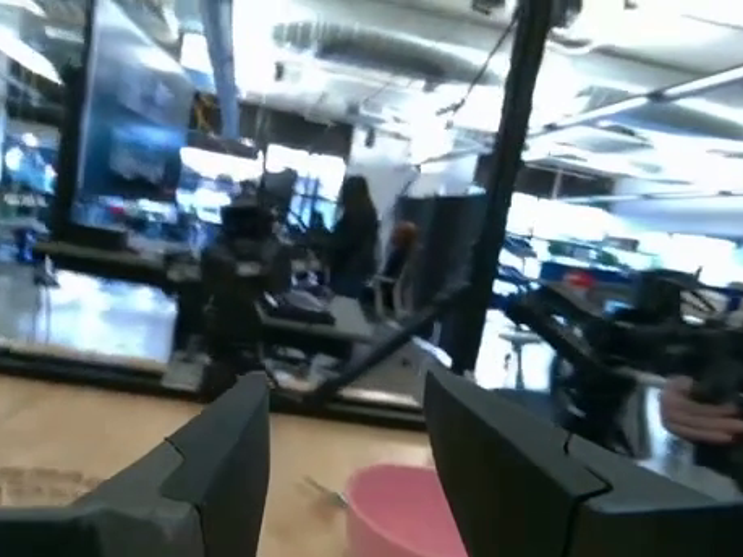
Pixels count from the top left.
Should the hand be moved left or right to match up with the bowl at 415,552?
right

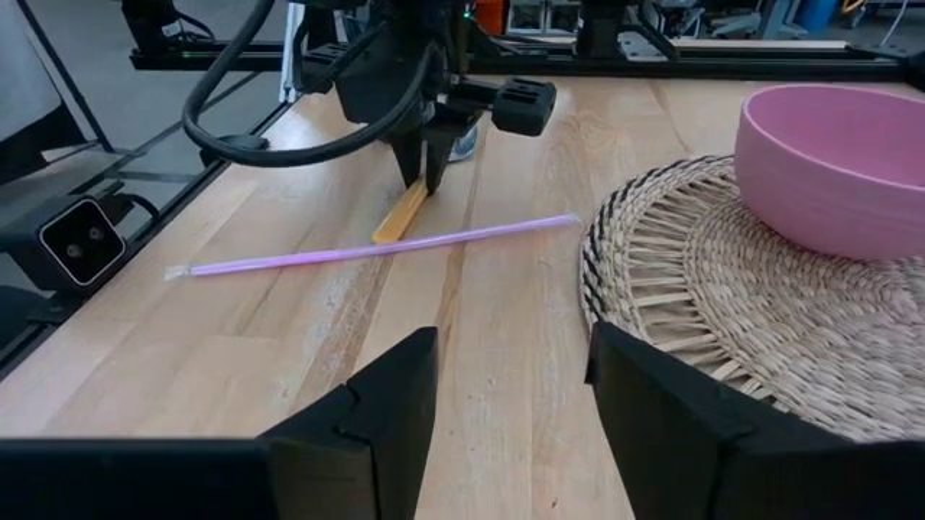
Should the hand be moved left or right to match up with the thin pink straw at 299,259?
left

